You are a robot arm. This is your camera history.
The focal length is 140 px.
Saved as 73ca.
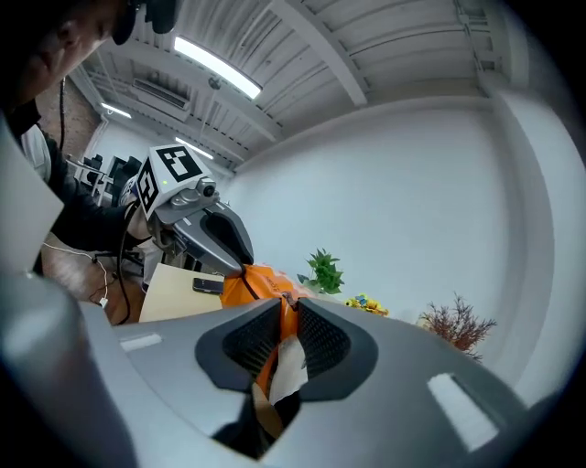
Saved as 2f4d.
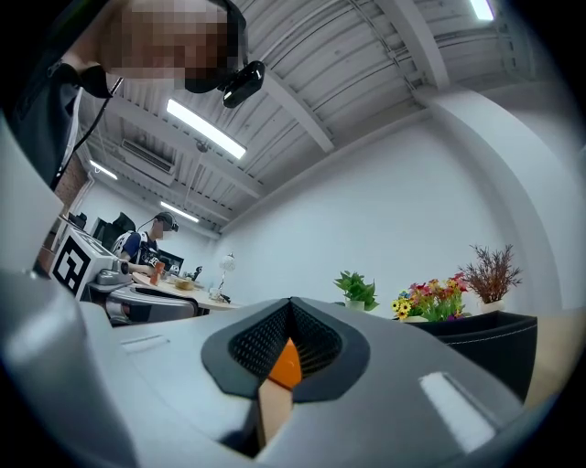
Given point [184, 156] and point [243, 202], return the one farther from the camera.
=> point [243, 202]
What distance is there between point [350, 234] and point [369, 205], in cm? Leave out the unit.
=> 30.5
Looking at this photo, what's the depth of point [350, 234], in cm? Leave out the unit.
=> 116.5
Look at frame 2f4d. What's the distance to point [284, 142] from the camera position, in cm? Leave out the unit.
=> 192.5
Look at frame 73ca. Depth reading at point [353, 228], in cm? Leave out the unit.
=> 100.8
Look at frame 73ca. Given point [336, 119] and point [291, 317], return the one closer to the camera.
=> point [291, 317]
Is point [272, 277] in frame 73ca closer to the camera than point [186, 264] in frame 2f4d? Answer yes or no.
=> yes
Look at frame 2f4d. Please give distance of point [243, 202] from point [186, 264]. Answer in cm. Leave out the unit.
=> 271.6
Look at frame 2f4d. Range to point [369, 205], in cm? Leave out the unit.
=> 112.5
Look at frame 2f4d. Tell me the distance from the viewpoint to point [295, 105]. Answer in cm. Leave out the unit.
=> 121.7
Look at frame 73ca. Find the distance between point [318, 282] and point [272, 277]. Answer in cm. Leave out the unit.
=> 50.2
